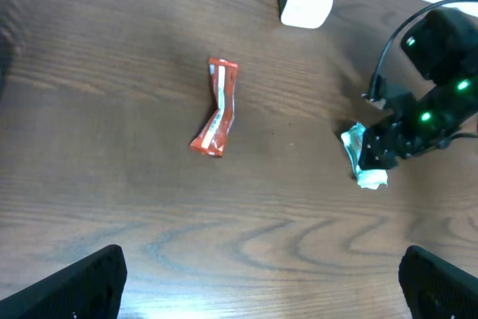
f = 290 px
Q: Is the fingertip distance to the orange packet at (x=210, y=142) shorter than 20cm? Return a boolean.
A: False
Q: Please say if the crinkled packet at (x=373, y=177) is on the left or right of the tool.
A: Going by the photo, right.
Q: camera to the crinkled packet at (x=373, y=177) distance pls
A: Roughly 49.6cm from the viewpoint.
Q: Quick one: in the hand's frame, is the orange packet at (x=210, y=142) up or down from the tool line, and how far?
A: It's 9.4cm down.
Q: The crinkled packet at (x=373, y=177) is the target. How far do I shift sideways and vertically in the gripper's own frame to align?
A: Move 19.0cm right and 17.4cm down.
